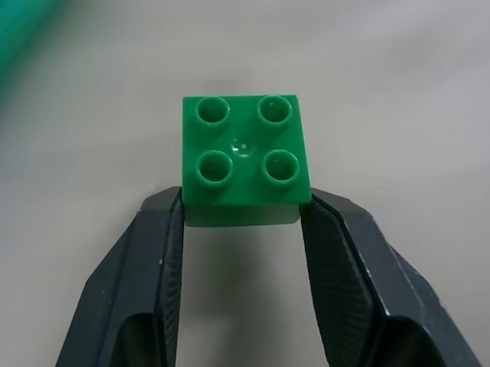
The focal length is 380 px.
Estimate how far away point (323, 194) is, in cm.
9.4
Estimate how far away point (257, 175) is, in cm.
9.3
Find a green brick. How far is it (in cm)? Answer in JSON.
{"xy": [245, 168], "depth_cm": 9.4}
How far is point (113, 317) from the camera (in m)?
0.061
